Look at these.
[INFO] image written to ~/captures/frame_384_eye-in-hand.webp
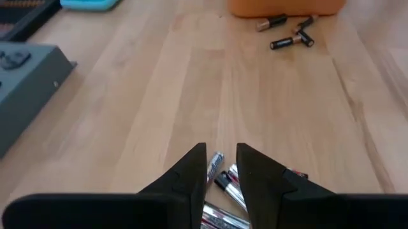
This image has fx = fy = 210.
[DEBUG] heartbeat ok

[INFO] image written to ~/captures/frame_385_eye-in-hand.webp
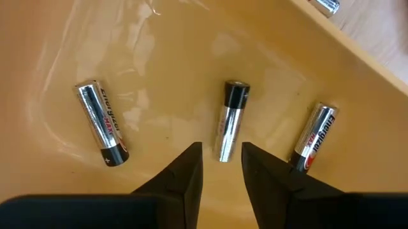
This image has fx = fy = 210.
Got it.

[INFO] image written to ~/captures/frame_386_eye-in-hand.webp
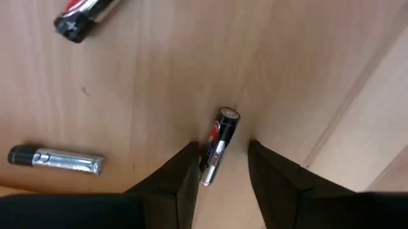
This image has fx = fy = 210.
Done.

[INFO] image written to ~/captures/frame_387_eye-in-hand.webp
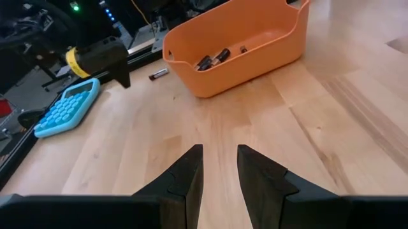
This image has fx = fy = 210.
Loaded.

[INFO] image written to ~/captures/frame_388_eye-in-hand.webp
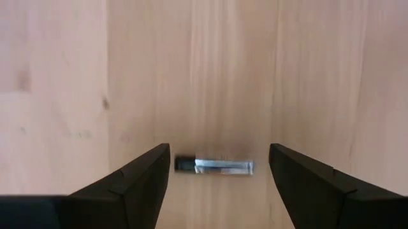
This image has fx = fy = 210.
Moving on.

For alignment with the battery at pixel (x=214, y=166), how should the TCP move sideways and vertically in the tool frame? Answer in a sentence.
The alignment correction needed for the battery at pixel (x=214, y=166) in the tool frame is 5 mm to the left and 12 mm down.
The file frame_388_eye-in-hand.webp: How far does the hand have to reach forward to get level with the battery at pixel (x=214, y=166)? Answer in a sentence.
Counting only the direction the gripper points, the battery at pixel (x=214, y=166) is ahead of the jaw tips by 6 mm.
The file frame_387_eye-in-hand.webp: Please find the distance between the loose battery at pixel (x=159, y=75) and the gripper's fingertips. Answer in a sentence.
Measured at the fingertips, my distance to the loose battery at pixel (x=159, y=75) is 356 mm.
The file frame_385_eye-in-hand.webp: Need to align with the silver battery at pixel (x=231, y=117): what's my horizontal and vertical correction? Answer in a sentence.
The in-plane displacement between the gripper axis and the silver battery at pixel (x=231, y=117) amounts to 5 mm to the right and 11 mm up.
